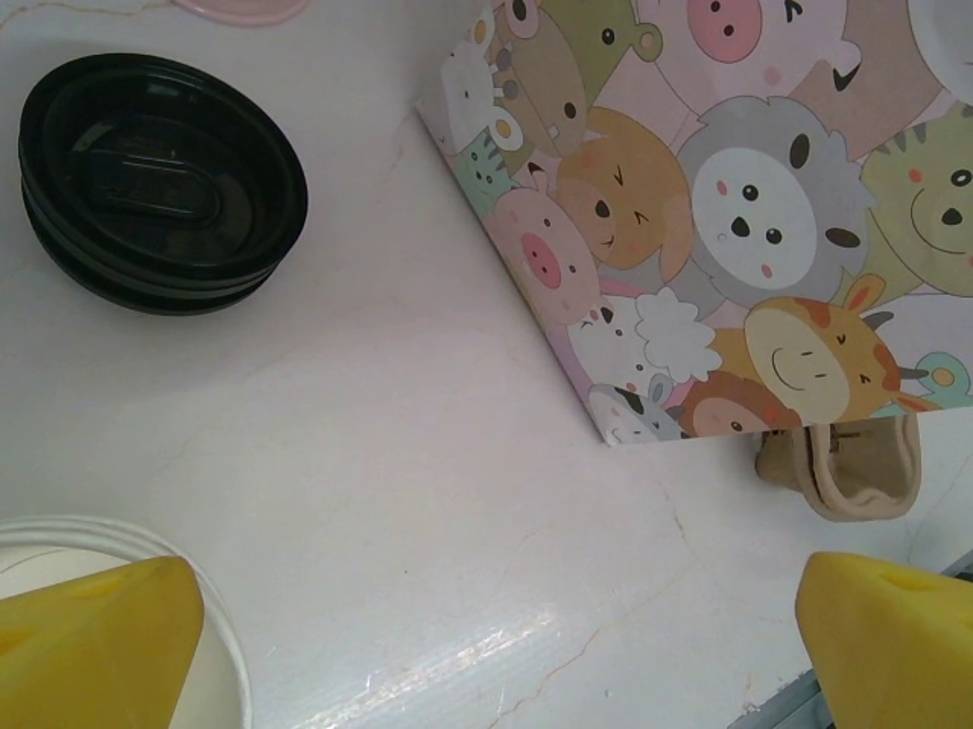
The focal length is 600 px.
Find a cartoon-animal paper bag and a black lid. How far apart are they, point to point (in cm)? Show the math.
Cartoon-animal paper bag: at (718, 190), depth ≈ 19.6 cm
Black lid: at (167, 189), depth ≈ 21.8 cm
Gap in the image plane ≈ 19.4 cm
Depth gap = 21.8 - 19.6 = 2.2 cm
Distance = √(gap in the image plane² + depth gap²) = √(19.4² + 2.2²) = 19.5 cm
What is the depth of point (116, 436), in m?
0.223
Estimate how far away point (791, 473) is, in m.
0.350
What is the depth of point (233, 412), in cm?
24.4
